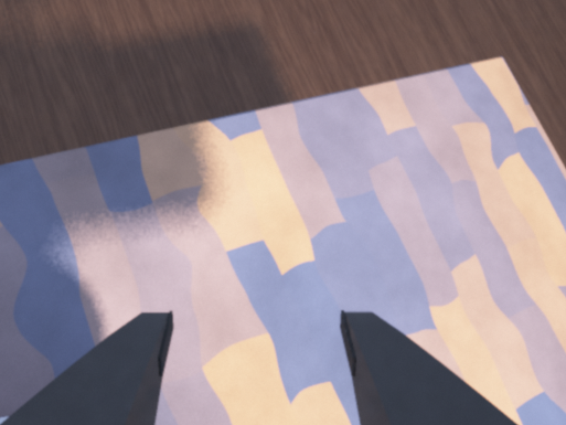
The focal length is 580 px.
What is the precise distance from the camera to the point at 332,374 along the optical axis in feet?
1.02

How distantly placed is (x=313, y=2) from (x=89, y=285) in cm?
137.6

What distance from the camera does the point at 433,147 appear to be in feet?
1.28

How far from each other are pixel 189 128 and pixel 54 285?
11.4 centimetres

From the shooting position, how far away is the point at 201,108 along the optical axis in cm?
128.2

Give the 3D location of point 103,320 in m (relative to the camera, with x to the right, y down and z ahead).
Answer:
(-0.087, 0.052, 0.278)

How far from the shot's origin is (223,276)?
308 mm

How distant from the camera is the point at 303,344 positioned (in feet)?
1.02

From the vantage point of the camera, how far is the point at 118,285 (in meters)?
0.29

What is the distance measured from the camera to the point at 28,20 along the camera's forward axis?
47.14 inches

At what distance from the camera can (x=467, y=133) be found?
1.337 feet

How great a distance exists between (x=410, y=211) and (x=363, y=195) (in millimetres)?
33

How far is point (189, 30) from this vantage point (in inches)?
52.76

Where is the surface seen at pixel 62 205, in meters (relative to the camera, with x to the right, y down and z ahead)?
(-0.112, -0.003, 0.288)

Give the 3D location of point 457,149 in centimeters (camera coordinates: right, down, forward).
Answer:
(11.7, -4.3, 39.9)
